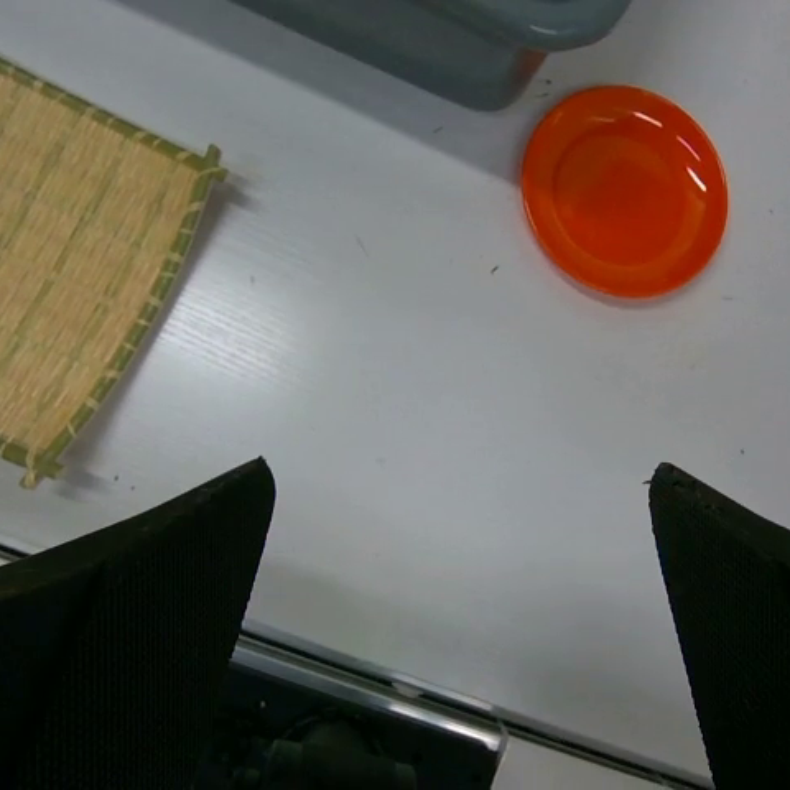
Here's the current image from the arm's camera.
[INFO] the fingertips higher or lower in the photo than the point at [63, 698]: Higher.
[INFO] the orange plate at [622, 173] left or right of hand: Right.
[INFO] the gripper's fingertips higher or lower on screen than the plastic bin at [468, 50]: Lower.
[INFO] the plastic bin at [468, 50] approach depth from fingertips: 12 in.
